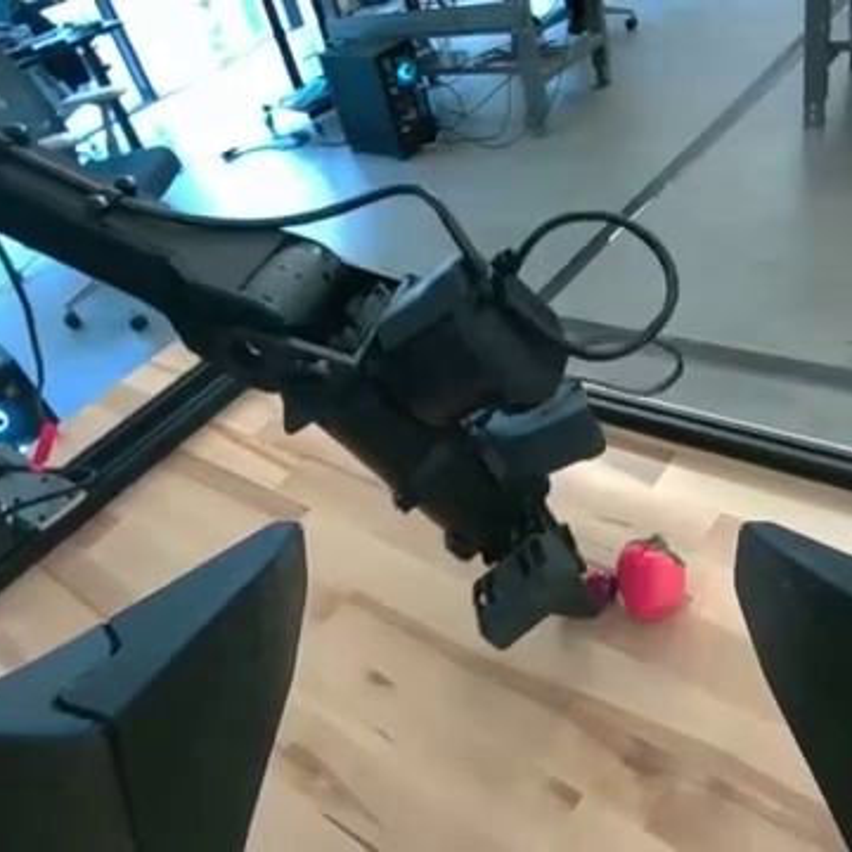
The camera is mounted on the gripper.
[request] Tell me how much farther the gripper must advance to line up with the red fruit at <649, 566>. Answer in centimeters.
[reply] 32.3 cm
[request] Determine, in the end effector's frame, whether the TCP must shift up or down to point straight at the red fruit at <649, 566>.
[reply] down
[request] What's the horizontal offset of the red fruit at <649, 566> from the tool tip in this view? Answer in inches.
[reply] right by 4.0 in
